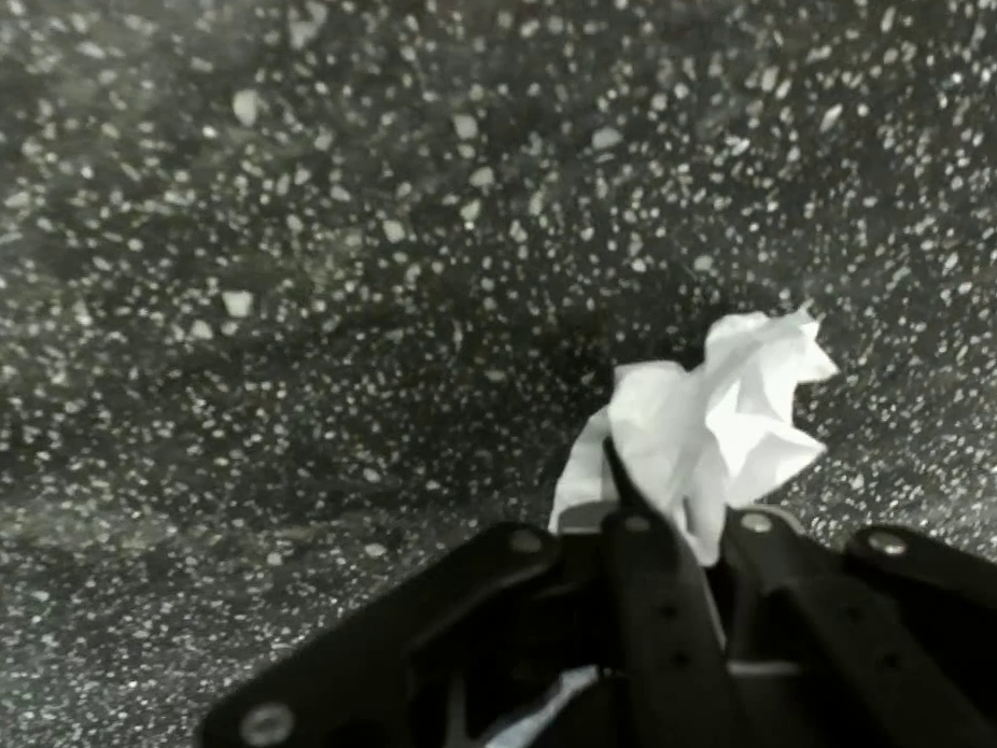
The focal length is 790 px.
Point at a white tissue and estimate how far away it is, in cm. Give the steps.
Position in the image: (713, 448)
Opposite edges: (609, 404), (818, 453)
Size in pixels = √((818 − 609)² + (453 − 404)²) = 215 px
Physical size ≈ 3.9 cm
Distance = focal length × physical size / size in pixels = 790 × 3.9 / 215 = 14.3 cm
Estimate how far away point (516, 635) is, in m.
0.117
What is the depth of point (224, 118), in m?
0.126
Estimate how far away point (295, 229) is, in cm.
13.9
